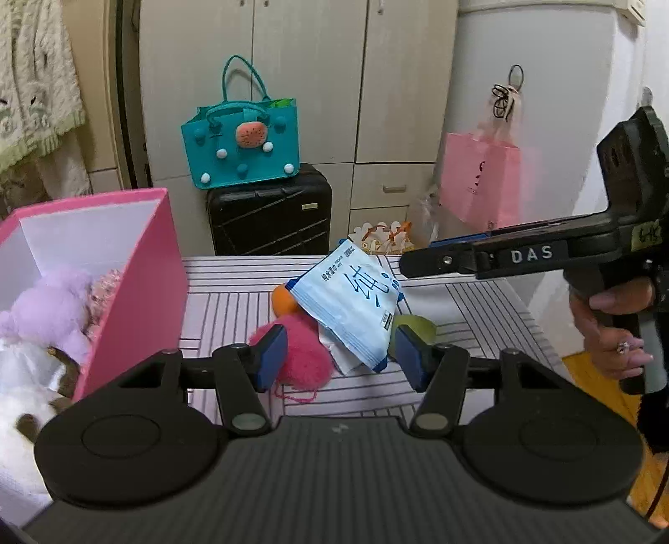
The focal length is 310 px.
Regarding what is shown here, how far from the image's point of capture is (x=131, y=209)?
23.1 centimetres

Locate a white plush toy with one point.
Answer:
(21, 402)

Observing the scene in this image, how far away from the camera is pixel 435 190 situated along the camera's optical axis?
3.710 feet

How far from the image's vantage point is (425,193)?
1.21m

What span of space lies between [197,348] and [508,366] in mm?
235

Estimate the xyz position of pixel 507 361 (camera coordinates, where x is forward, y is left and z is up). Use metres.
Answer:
(0.087, -0.055, -0.034)

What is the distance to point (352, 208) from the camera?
3.859 feet

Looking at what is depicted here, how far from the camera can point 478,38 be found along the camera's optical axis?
2.557ft

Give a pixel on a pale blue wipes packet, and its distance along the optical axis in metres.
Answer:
[356,310], 0.210 metres

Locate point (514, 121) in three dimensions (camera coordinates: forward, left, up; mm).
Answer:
(698, -485, 373)

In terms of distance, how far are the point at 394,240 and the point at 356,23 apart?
791 mm

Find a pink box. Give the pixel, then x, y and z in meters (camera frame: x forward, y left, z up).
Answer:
[138, 289], at (0.164, 0.123, -0.019)

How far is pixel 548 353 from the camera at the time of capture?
0.842 feet

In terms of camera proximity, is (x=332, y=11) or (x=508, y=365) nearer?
(x=508, y=365)

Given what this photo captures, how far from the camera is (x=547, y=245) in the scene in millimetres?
124

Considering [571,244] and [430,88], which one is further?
[430,88]

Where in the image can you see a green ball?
[414,329]

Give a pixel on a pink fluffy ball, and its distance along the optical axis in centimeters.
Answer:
[303, 354], 21.1 centimeters

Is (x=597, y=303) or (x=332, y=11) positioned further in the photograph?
(x=332, y=11)

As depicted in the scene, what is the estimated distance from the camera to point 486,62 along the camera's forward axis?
2.556ft

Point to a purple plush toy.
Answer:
(50, 310)

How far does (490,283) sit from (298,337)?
0.815ft

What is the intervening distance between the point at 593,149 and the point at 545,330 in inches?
23.42
